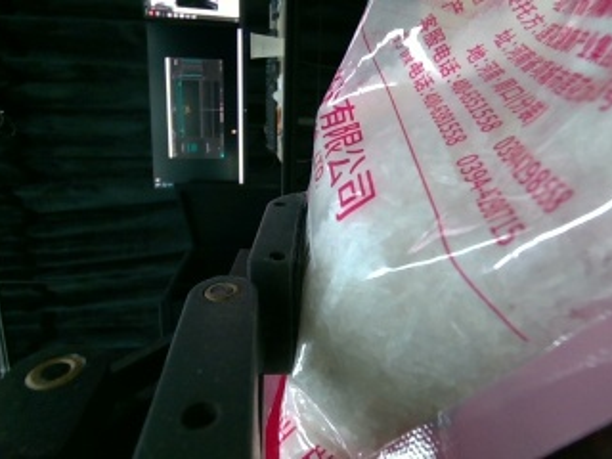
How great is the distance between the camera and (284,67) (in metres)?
1.164

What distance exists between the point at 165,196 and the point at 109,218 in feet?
0.957

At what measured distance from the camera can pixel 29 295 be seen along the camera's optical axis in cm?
212.3

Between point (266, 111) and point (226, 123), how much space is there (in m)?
0.177

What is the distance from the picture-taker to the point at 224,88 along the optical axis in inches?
61.84

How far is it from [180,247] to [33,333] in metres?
0.885

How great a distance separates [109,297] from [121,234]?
13.19 inches

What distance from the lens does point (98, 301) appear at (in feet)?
6.985

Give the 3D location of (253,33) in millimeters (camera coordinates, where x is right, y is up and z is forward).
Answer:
(-186, 702, 1499)

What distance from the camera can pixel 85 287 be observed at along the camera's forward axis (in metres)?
2.114

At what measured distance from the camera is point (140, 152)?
1950 mm

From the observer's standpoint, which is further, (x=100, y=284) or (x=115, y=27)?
(x=100, y=284)

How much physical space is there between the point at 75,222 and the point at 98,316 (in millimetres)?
483

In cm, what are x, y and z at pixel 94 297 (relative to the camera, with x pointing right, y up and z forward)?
(-104.2, -33.6, 212.4)

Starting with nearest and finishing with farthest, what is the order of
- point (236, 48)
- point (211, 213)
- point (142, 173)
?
1. point (236, 48)
2. point (211, 213)
3. point (142, 173)

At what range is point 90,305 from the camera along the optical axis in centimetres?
213.5

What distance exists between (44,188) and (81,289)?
51.2cm

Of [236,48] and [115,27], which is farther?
[115,27]

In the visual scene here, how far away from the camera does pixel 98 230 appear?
6.704ft

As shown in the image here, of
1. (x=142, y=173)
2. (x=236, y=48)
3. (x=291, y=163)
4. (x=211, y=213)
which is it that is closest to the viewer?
(x=291, y=163)

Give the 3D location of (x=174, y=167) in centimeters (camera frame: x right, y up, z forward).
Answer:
(-50.4, 24.1, 164.6)

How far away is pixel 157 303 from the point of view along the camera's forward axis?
2.126 m

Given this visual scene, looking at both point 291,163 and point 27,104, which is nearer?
point 291,163
